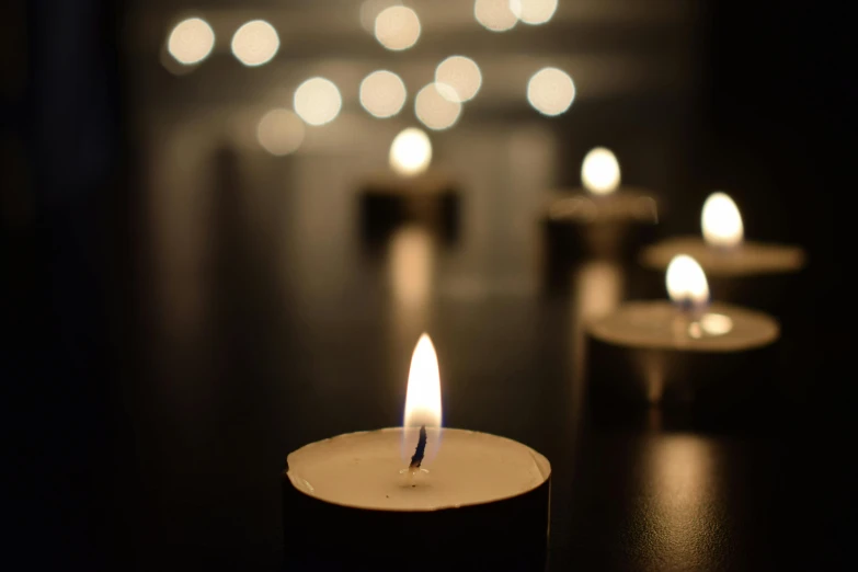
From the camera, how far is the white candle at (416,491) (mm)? 246 mm
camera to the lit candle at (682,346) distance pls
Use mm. 317 mm
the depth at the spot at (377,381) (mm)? 343 mm
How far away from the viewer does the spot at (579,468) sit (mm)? 286 mm
